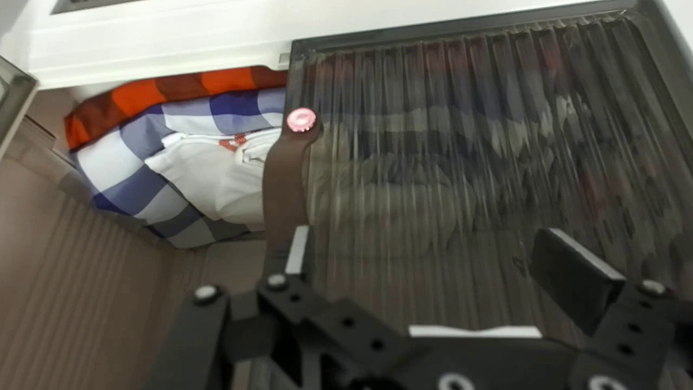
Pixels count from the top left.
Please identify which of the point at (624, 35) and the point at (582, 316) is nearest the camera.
The point at (582, 316).
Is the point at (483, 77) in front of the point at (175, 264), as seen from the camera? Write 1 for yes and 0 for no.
1
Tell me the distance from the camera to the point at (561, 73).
About 23.3 cm.
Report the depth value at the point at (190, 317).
About 9.9 cm.
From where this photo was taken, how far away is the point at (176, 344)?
About 9.0 cm.
